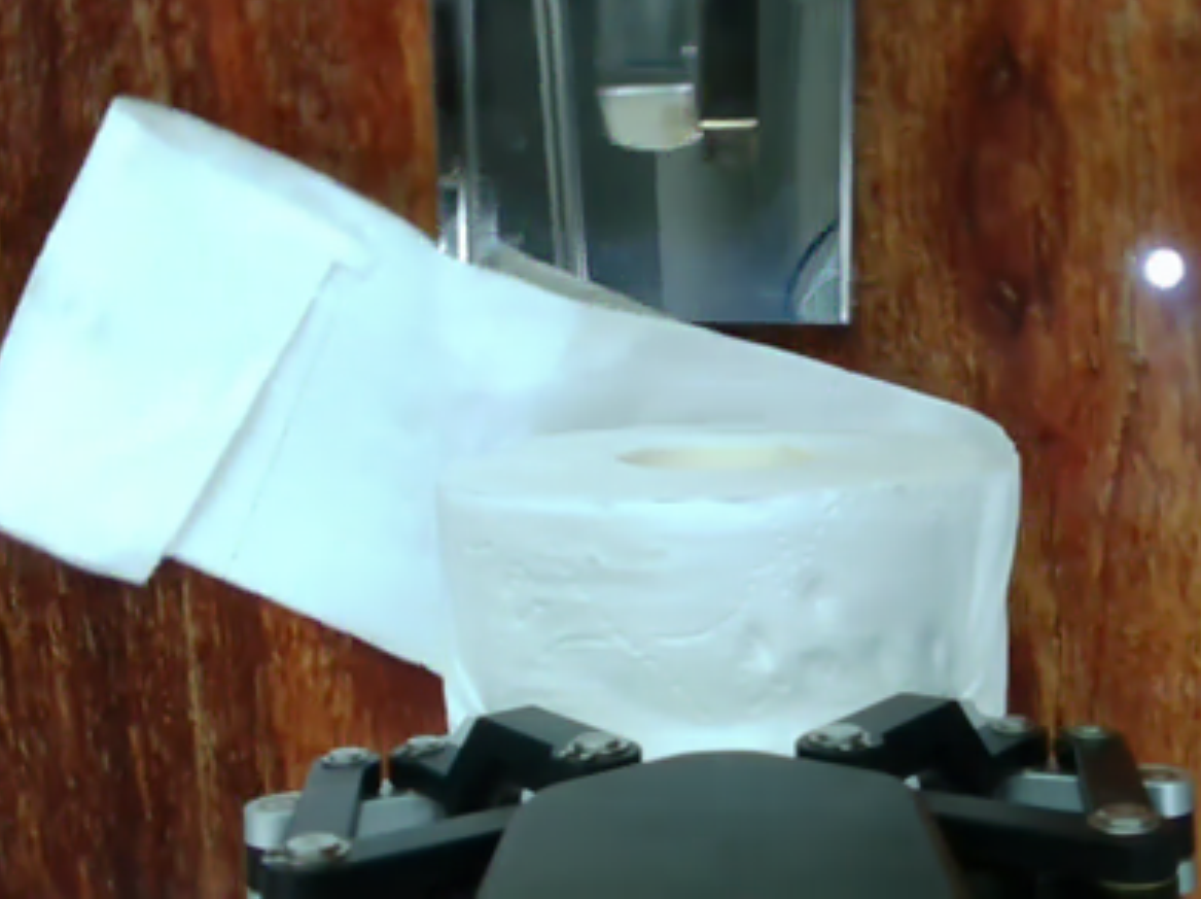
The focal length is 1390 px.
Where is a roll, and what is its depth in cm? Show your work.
Position in the image: (720, 579)
Edges: (449, 591), (1004, 591)
Span in pixels = 1004 - 449 = 555 px
Physical span ≈ 9.4 cm
Distance = focal length * physical span / span in pixels = 1390 * 9.4 / 555 = 23.5 cm
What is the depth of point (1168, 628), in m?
0.358
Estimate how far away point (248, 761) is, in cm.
36.7
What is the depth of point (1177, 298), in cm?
35.0
